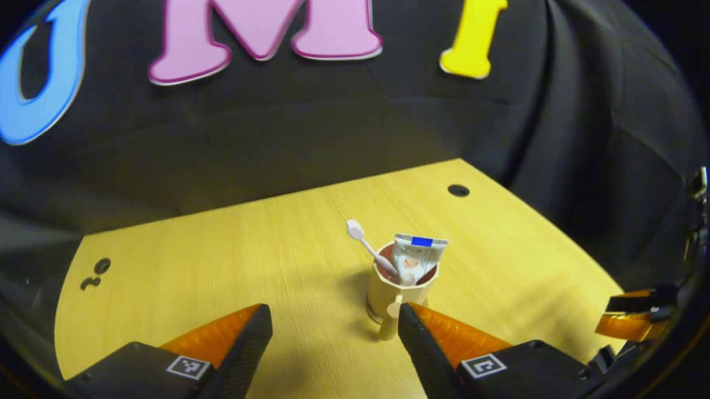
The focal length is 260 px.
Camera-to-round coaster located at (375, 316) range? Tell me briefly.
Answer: 12.6in or so.
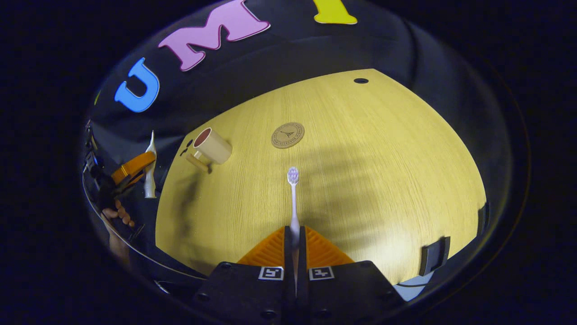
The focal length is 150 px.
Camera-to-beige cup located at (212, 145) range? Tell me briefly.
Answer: 14.4in or so.
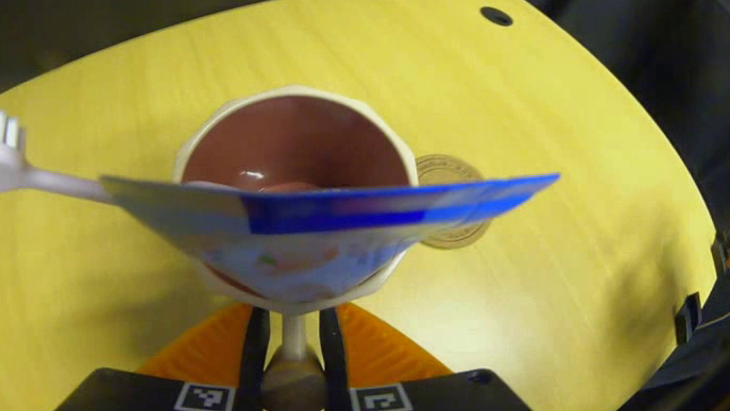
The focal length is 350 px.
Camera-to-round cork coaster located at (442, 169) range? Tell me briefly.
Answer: 12.0in or so.
